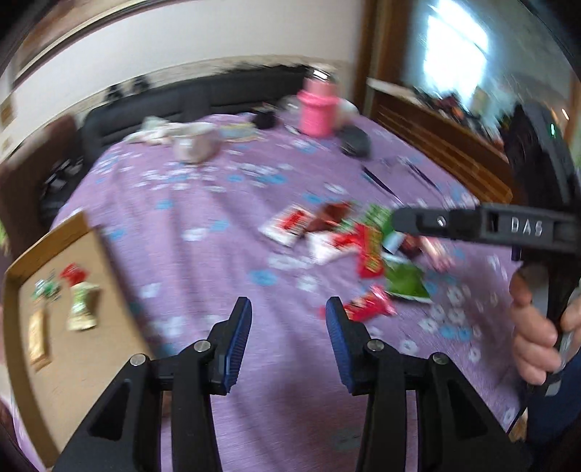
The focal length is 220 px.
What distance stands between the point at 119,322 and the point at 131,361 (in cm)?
15.7

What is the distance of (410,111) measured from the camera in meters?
0.95

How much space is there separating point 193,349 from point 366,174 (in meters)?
0.40

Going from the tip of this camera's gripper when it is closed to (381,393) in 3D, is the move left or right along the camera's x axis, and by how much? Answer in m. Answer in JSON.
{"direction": "right", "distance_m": 0.028}

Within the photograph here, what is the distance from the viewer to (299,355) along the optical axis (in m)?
0.17

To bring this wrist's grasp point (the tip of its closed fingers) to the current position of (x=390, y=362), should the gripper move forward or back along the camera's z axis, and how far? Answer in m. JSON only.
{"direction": "back", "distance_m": 0.067}

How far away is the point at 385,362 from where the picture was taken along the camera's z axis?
2.56 inches

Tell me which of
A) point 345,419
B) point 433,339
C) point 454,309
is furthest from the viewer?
point 454,309

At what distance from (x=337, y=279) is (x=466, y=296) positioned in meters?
0.18

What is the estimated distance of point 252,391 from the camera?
0.15 m

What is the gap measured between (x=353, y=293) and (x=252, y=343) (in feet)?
0.36

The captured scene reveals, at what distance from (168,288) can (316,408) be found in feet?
0.59

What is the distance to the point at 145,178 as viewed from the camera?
0.35m

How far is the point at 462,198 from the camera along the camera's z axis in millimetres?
373

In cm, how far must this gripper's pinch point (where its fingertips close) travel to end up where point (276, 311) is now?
7.6

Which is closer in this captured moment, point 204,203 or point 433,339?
point 433,339

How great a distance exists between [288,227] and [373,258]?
0.10m

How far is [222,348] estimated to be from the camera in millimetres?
78

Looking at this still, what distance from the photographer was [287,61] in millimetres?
1301

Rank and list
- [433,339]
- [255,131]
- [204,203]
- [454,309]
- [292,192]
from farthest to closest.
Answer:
[255,131]
[292,192]
[204,203]
[454,309]
[433,339]

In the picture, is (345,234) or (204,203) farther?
(204,203)

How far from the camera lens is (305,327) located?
19.1cm

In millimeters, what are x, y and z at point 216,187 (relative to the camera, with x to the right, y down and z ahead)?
(-113, -88, 327)

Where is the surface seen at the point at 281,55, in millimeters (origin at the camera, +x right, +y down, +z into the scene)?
(-60, -1436, 1246)

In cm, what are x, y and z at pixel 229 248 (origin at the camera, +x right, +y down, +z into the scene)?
(-6.8, 0.5, 24.8)

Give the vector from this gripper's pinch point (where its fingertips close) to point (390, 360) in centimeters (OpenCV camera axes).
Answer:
(3.6, 0.7, -6.5)
